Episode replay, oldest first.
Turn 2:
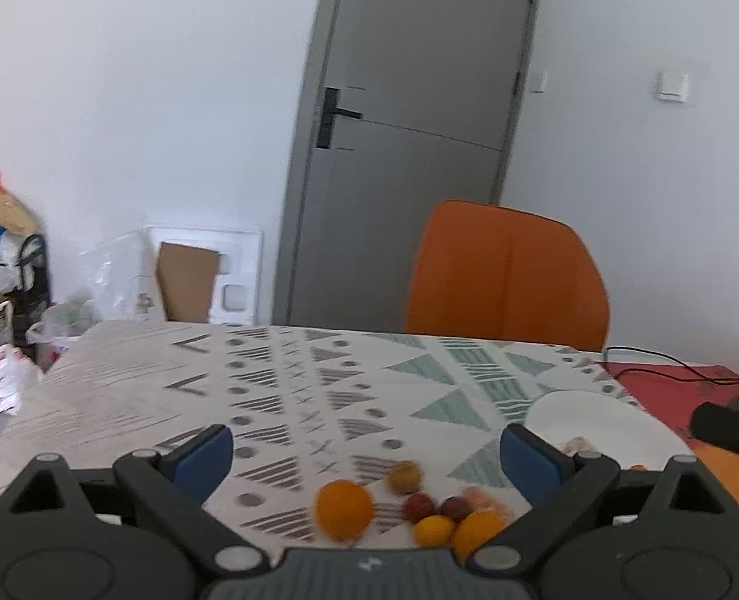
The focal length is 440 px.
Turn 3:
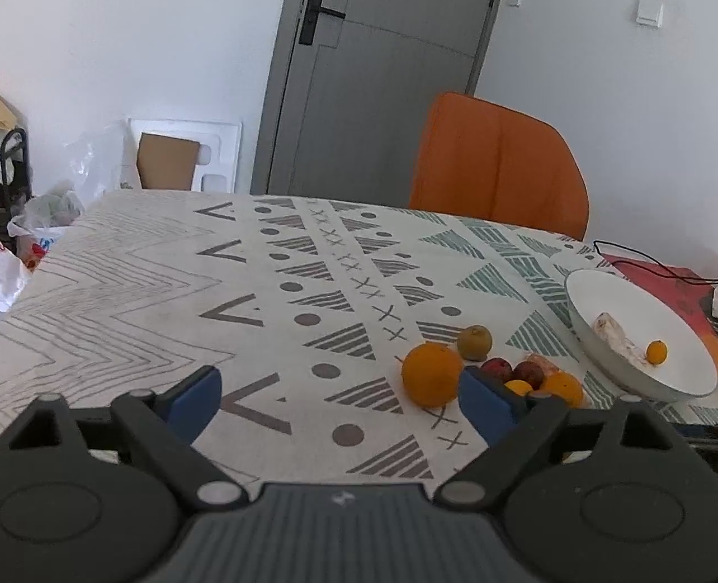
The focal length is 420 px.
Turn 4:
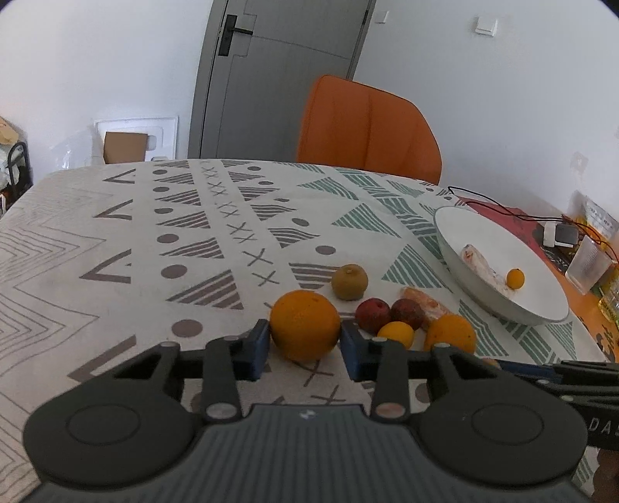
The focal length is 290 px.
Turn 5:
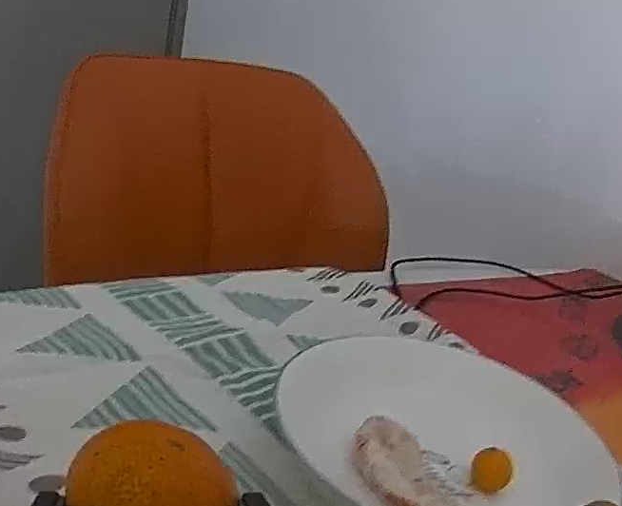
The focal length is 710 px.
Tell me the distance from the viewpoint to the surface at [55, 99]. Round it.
around 164 cm
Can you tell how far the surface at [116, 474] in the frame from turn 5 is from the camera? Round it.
around 13 cm
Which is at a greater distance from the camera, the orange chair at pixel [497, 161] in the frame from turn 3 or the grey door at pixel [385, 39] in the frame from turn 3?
the grey door
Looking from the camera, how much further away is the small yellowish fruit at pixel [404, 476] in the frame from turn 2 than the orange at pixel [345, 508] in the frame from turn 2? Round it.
around 5 cm
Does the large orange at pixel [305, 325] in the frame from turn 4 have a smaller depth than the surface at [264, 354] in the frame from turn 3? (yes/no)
yes
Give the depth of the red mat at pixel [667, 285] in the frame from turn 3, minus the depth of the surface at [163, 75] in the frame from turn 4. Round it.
-48 cm
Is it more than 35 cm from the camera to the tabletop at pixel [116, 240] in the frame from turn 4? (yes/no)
no
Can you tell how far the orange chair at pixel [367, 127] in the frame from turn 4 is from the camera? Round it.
around 72 cm
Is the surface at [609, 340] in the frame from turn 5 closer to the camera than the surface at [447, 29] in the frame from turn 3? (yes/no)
yes
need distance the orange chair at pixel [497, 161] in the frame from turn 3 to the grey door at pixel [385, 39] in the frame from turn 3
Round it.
around 96 cm
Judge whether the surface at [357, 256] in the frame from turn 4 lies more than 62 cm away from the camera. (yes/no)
no
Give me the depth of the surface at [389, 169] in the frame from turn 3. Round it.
around 178 cm
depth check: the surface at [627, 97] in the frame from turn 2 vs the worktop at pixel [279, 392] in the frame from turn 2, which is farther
the surface at [627, 97] in the frame from turn 2
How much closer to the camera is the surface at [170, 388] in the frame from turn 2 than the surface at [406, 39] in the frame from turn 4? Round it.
67 cm
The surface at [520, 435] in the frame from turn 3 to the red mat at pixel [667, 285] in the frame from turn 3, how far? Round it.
around 76 cm
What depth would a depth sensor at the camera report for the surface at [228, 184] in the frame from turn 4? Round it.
around 32 cm
